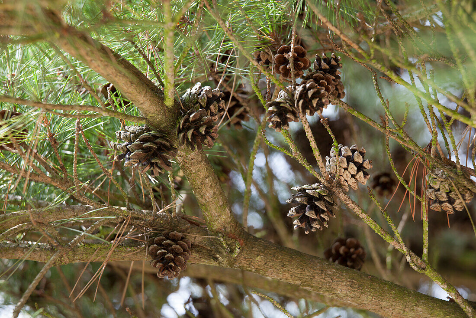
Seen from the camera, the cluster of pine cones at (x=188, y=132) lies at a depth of 43.8 centimeters.
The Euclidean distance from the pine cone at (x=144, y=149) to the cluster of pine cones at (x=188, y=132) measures 4.3 centimeters.
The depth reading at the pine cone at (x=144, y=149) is 43.4 centimeters.
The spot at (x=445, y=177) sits 47.0 centimeters from the camera.
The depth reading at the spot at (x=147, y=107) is 44.3 centimeters.
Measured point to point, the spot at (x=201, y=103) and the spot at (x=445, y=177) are 25.4 centimeters apart.
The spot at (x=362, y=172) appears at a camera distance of 46.0 centimeters.
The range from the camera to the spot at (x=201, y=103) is 45.6 centimeters.
